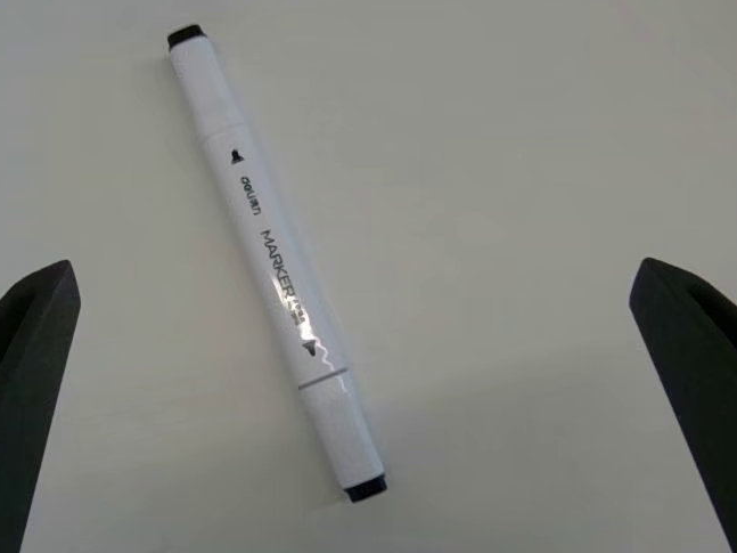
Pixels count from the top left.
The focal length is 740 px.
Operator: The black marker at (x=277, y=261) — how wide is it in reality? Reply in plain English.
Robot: The estimated width of the black marker at (x=277, y=261) is 1.7 centimetres.
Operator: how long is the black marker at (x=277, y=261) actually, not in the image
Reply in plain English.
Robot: From one end to the other, the black marker at (x=277, y=261) is roughly 15.3 centimetres.
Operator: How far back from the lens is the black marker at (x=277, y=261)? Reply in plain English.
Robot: The distance from the camera to the black marker at (x=277, y=261) comes out to 21.7 centimetres.
